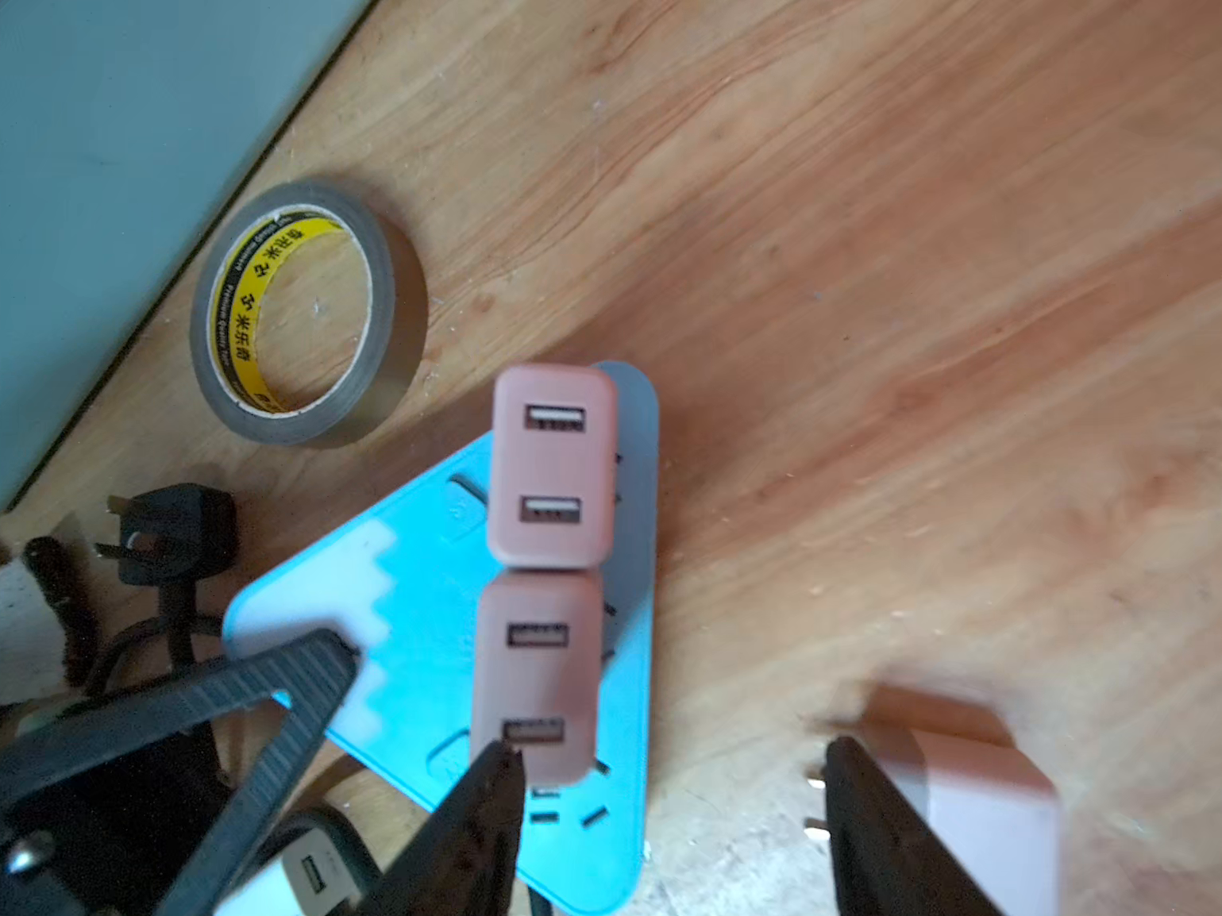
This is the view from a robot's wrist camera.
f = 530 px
(1) In a vertically flipped version of this photo, is the tape roll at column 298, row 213 on the right or left?
Solution: Left
(2) In the camera image, which way does the gripper travel when it goes straight from the plug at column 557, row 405 over to the tape roll: right or left?
Solution: Left
(3) As a diptych made by cutting this image in two, which panel omits the blue plastic power strip, right or left?
Solution: Right
(4) With the plug in the right hand and the tape roll in the left, each pinched across its width, which hand has the larger gap between its fingers, left arm or right arm?
Solution: Left arm
(5) If I'm setting the tape roll down, will it need more room than the plug?
Solution: Yes
(6) If you faced the camera, which of your ears, right or left, would be nearer to the blue plastic power strip?
Solution: Right
